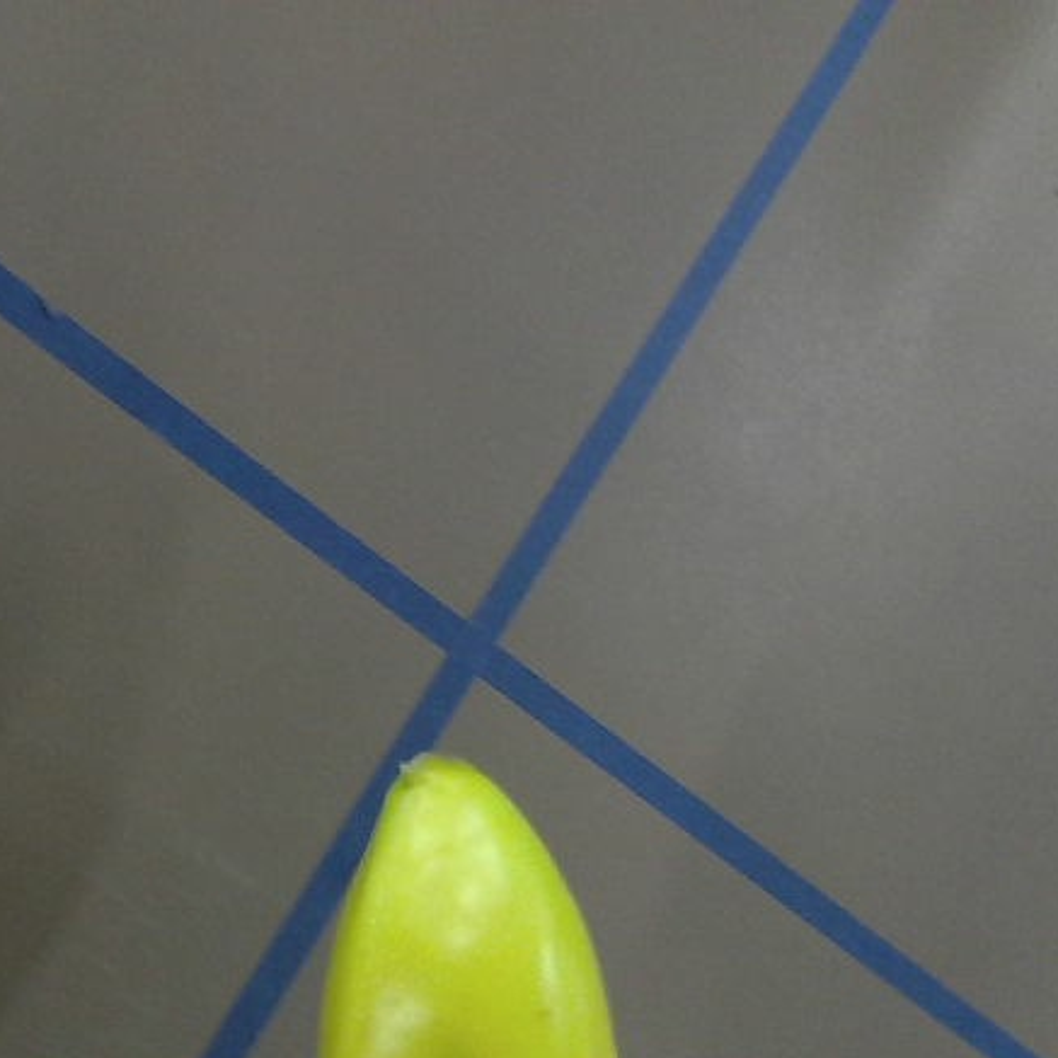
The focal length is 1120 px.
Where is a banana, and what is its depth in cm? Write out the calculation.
Location: (468, 1051)
Edges: (332, 958), (594, 958)
Span in pixels = 594 - 332 = 262 px
Actual span: about 3.5 cm
Depth = focal length * actual span / span in pixels = 1120 * 3.5 / 262 = 15.0 cm
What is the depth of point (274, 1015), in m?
0.281
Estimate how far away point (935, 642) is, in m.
0.350
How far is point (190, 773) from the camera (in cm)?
27.8
